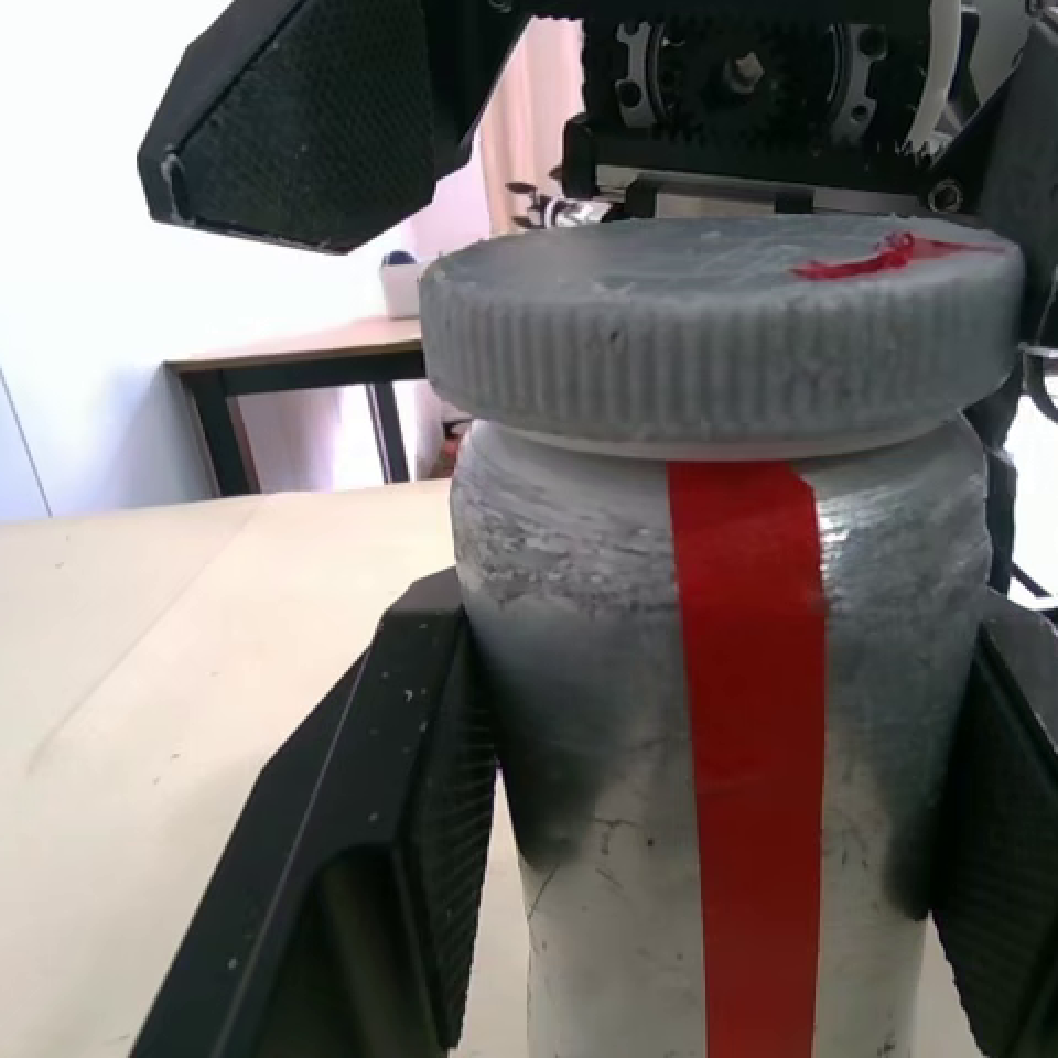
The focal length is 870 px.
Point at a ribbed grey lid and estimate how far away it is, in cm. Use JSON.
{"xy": [662, 331], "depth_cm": 5.6}
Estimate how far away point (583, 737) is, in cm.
6.9
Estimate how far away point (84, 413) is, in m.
0.980
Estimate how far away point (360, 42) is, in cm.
8.5
